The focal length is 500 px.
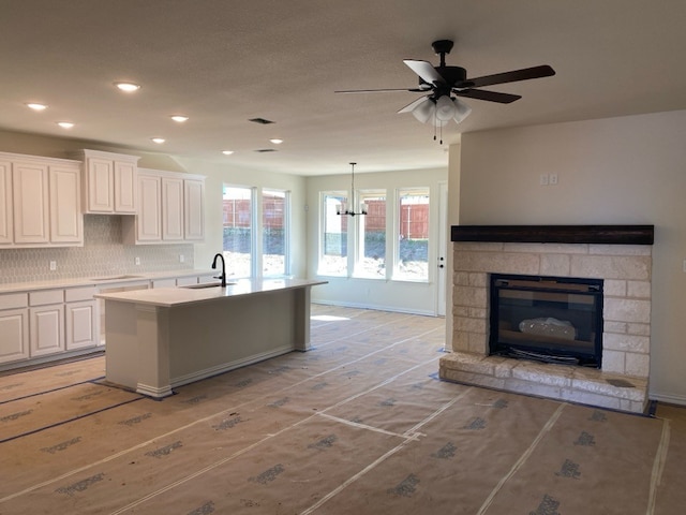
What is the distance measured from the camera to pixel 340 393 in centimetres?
455

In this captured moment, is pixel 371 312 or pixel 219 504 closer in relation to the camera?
pixel 219 504

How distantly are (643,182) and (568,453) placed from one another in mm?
2514

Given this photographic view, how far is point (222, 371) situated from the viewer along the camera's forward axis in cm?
515

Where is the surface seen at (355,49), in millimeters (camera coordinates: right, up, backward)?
(71, 1199, -2889)

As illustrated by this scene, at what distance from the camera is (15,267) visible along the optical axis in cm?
561

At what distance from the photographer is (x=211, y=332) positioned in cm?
509

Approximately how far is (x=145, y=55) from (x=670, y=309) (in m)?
4.60

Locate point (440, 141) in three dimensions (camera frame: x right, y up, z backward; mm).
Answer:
(1142, 1370, -5887)

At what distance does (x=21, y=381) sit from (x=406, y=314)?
5667 millimetres

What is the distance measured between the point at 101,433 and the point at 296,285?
254cm

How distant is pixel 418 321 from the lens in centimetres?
805

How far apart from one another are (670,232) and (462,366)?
2178mm

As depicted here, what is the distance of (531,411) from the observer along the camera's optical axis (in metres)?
4.13

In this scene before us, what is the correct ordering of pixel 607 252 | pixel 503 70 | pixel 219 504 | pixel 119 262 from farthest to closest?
pixel 119 262 → pixel 607 252 → pixel 503 70 → pixel 219 504

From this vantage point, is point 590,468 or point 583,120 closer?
point 590,468

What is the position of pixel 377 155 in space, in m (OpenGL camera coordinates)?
(0.49, 1.43, -6.99)

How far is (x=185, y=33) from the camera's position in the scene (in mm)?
2672

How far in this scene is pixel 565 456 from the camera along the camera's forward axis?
3328 millimetres

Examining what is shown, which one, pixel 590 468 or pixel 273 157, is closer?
pixel 590 468

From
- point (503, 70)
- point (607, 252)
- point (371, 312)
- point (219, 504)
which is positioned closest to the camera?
point (219, 504)

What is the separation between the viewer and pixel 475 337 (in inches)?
203

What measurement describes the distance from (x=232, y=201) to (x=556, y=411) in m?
6.14
